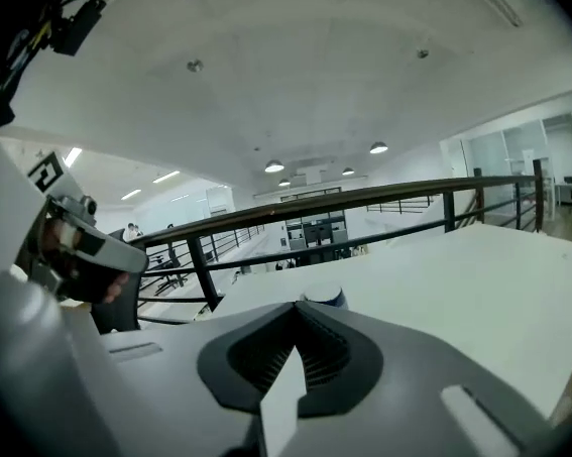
(1) What's the depth to the surface at (160, 240)? I need it in cm. A rough figure will do. Format: JSON
Solution: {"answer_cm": 71}
(2) distance camera the cup
I need it in cm. A rough figure will do. Format: JSON
Solution: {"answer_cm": 19}
(3) Estimate the distance between the camera and the surface at (219, 265). I need it in cm. A rough figure will do. Format: JSON
Solution: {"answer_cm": 74}
